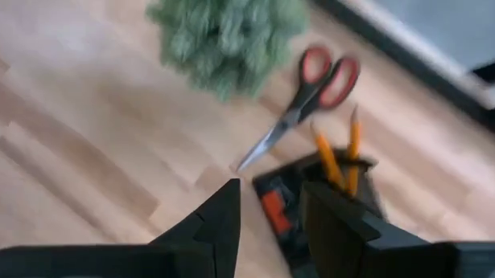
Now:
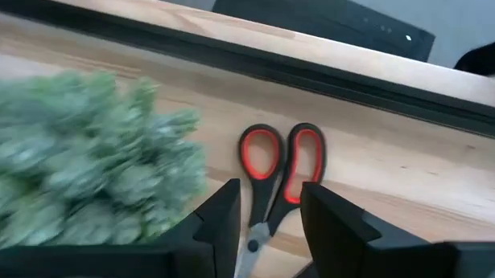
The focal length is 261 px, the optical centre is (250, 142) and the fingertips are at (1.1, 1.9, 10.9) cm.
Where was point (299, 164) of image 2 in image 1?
[336, 81]
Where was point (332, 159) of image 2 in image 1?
[357, 86]
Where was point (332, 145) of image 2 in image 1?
[361, 76]
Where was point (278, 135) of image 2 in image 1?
[331, 57]
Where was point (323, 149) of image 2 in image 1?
[356, 78]
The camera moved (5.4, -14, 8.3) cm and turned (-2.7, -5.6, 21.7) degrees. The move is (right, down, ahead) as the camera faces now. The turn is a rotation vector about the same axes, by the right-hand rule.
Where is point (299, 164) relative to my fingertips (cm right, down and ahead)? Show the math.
Same point in image 1: (336, 81)
Lens distortion: small
Without the rotation = (336, 81) rotated by (2.7, 5.6, -21.7) degrees = (333, 32)
Shift in y = 32 - 164 = -132 px
Pixels from centre = 32 - 142 = -110 px
Depth = (focal length * move down - pixels from centre * move ahead) / shift = (261 * (-14) - (-110) * 8.3) / (-132) = (-3654 - (-913)) / (-132) = -2741 / (-132) = 20.8 cm
Right of the camera = (x - centre x) * depth / focal length = (299 - 250) * 20.8 / 261 = 3.9 cm
Down from the camera = (y - centre y) * depth / focal length = (164 - 142) * 20.8 / 261 = 1.8 cm
From the fingertips = (right, down, depth) - fingertips = (3.9, 1.8, 20.8) - (1.1, 1.9, 10.9) = (2.8, -0.1, 9.9) cm
If I closed now, would that point be between the fingertips? no
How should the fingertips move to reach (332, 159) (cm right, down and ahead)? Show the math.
Same point in image 1: (357, 86)
Lens distortion: small
Without the rotation = (357, 86) rotated by (2.7, 5.6, -21.7) degrees = (356, 28)
Shift in y = 28 - 159 = -131 px
Pixels from centre = 28 - 142 = -114 px
Depth = (focal length * move down - pixels from centre * move ahead) / shift = (261 * (-14) - (-114) * 8.3) / (-131) = (-3654 - (-946.2)) / (-131) = -2707.8 / (-131) = 20.7 cm
Right of the camera = (x - centre x) * depth / focal length = (332 - 250) * 20.7 / 261 = 6.5 cm
Down from the camera = (y - centre y) * depth / focal length = (159 - 142) * 20.7 / 261 = 1.3 cm
From the fingertips = (right, down, depth) - fingertips = (6.5, 1.3, 20.7) - (1.1, 1.9, 10.9) = (5.4, -0.6, 9.8) cm
If I closed now, would that point be between the fingertips? no
